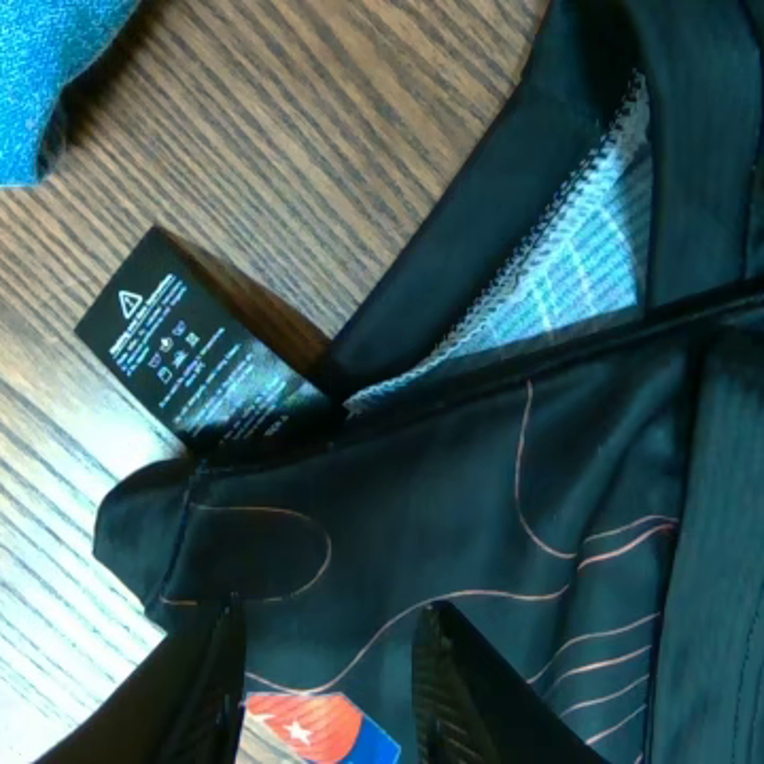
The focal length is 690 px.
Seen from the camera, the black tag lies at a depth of 13.9 cm.
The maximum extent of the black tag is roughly 4.6 cm.
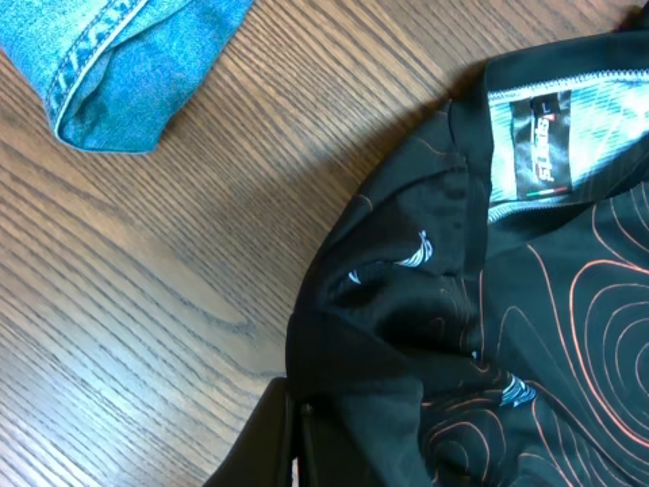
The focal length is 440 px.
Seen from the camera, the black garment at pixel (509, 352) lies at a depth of 23.5 cm.
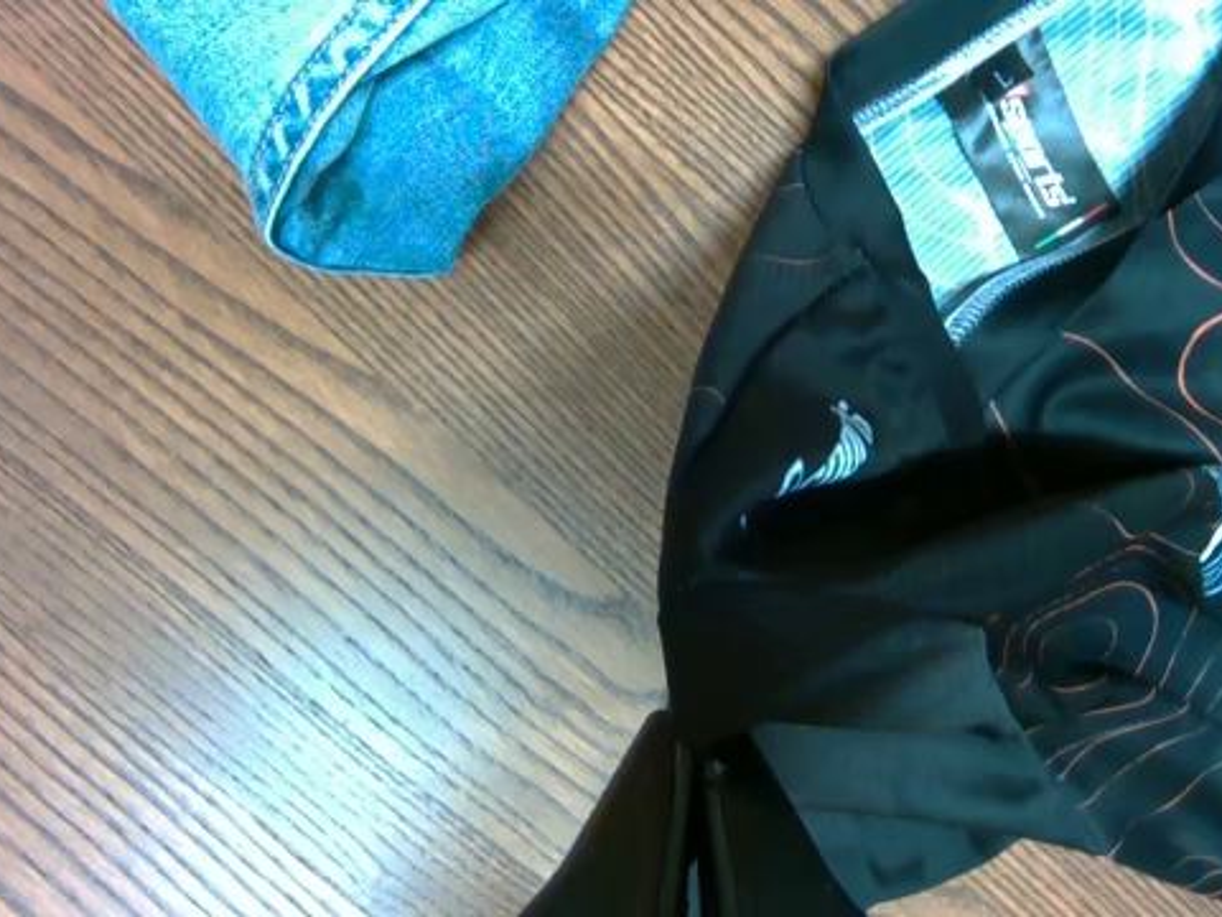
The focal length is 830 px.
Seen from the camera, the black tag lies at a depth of 21.8 cm.
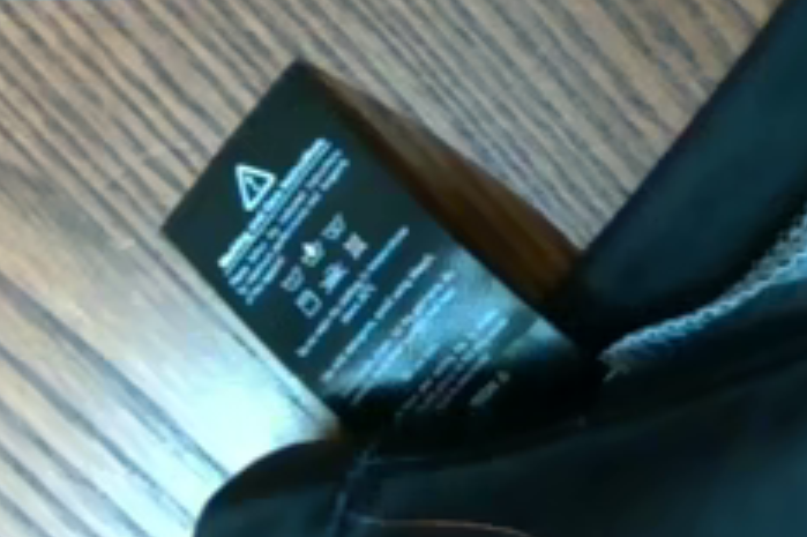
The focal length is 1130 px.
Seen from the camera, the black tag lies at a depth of 14.0 cm.
